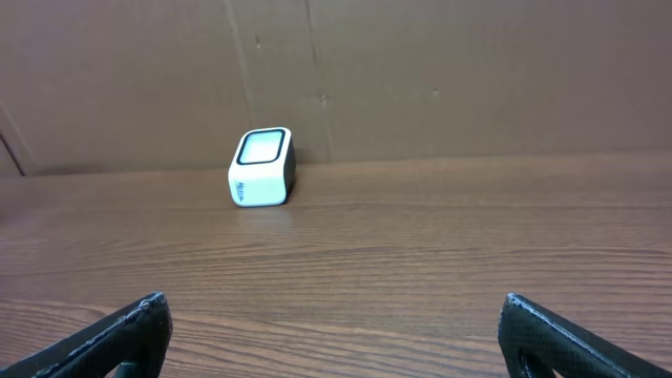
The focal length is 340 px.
[INFO] depth to the scanner @ column 260, row 166: 21 in
[INFO] the scanner @ column 260, row 166 lateral offset: left 4 in
